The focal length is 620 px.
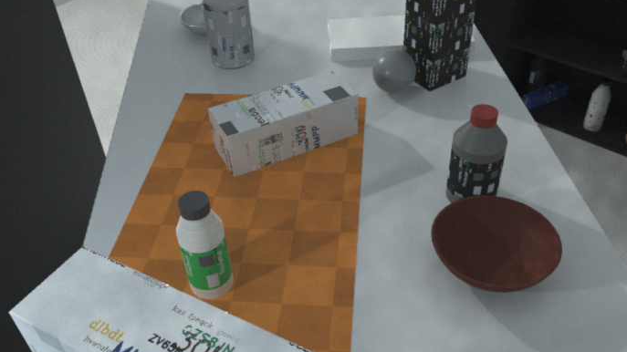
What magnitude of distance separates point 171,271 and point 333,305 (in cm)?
19.0

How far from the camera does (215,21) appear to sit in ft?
3.194

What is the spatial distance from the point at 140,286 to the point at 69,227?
1.169m

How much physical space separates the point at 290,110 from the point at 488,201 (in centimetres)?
27.9

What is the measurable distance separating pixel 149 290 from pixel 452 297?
1.249 feet

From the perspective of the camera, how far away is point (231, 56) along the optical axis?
101.2 cm

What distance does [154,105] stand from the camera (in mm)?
958

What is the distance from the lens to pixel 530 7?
2130 mm

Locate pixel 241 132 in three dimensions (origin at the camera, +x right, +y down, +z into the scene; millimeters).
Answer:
(-91, -55, 780)

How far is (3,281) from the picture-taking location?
1.092 metres

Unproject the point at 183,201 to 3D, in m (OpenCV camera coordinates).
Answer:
(-0.126, 0.025, 0.603)

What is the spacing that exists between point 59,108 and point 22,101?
8.08 inches

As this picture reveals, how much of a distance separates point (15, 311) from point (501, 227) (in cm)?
52.5

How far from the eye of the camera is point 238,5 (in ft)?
3.173

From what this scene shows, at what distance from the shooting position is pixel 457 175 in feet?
2.391

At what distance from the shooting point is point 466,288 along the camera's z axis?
66.0 cm

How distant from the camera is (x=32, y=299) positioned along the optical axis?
1.202ft

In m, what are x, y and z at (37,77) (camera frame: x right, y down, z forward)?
(-0.593, -0.211, 1.335)
